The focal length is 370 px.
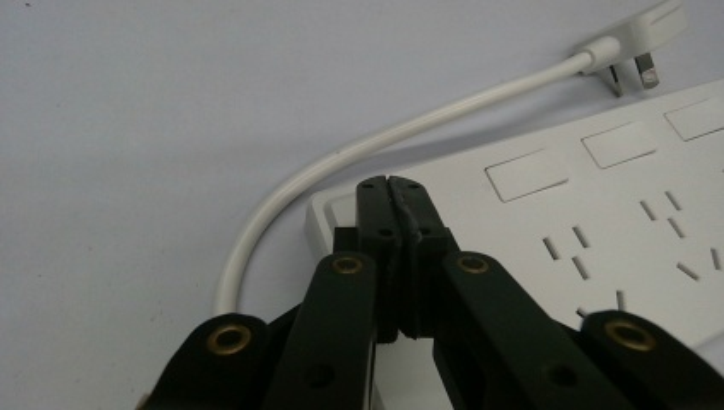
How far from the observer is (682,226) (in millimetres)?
133

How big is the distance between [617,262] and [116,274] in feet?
0.559

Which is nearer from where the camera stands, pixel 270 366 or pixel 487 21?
pixel 270 366

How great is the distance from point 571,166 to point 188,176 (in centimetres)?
14.5

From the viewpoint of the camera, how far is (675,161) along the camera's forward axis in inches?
5.67

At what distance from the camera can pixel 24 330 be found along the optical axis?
0.383ft

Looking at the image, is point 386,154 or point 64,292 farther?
point 386,154

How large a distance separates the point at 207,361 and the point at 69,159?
0.129 meters

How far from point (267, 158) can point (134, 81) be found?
2.64 inches

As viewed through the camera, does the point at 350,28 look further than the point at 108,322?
Yes

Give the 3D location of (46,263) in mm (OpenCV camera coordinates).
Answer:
(-107, 20, 125)

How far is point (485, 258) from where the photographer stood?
0.075 m

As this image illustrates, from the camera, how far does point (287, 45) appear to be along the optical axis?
174 millimetres

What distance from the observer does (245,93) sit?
0.161 metres

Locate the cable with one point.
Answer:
(359, 154)

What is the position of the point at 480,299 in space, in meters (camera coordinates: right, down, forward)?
(0.020, 0.016, 0.064)

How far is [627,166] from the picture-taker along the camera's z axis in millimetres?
140

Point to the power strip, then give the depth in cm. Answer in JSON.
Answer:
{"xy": [596, 212], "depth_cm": 13.1}

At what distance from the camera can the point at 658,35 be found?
6.34 inches
